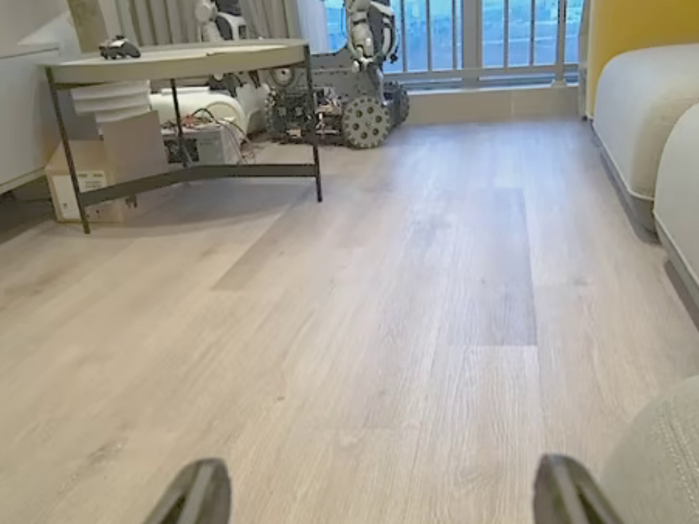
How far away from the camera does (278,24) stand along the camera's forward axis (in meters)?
3.869

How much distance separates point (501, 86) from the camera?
392.6 cm

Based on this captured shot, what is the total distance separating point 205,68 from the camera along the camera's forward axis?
221.7cm

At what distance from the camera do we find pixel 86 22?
10.118 feet

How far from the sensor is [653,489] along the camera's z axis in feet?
1.459

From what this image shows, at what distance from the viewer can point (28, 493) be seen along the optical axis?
107.2cm

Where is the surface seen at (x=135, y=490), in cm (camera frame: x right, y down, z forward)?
(-29.5, 31.9, 105.3)

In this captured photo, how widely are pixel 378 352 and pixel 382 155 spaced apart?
188.1 centimetres

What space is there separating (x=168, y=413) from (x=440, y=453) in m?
0.466

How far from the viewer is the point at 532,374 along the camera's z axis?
128.5 cm

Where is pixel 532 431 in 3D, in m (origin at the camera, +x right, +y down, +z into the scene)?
(0.268, 0.251, 1.105)

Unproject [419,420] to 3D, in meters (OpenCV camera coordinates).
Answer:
(0.108, 0.248, 1.170)

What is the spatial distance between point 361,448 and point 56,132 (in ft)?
6.047

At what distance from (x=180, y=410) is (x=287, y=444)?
228mm

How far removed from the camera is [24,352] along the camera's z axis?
1562 millimetres

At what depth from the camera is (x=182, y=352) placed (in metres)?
1.490

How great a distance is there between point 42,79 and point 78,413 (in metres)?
1.506
